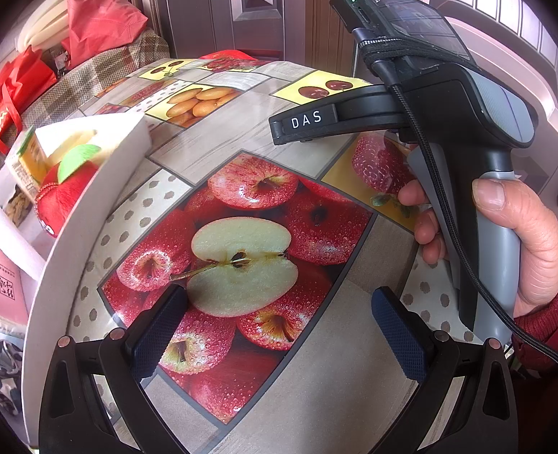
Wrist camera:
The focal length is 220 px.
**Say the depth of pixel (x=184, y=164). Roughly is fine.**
Around 7 in.

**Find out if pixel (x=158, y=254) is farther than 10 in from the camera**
no

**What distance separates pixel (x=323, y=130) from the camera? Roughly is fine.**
I'd estimate 4 in.

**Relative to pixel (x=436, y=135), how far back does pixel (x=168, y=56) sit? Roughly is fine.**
Something like 18 in.

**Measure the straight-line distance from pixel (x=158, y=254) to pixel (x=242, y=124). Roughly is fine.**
Looks like 6 in.

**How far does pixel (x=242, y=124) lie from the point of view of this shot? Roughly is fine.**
8 in from the camera.

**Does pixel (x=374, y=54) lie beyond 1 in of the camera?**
yes

